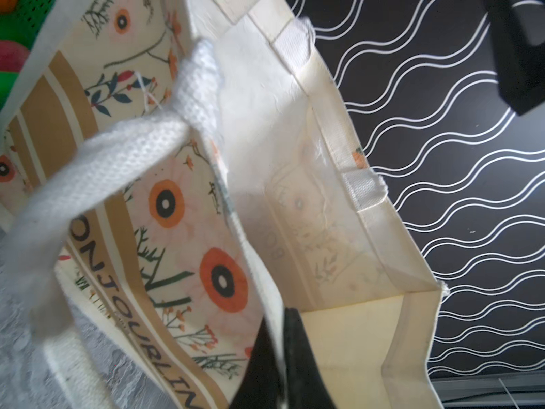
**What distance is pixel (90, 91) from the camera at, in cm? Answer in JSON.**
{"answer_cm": 15.6}

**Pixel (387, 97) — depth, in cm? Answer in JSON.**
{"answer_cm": 23.5}

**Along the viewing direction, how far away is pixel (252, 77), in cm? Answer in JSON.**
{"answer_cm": 19.6}

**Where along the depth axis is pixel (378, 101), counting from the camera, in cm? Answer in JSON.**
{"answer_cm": 23.9}

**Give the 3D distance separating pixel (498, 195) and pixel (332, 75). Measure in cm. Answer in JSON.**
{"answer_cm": 22.6}

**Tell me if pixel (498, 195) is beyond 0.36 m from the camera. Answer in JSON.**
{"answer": false}

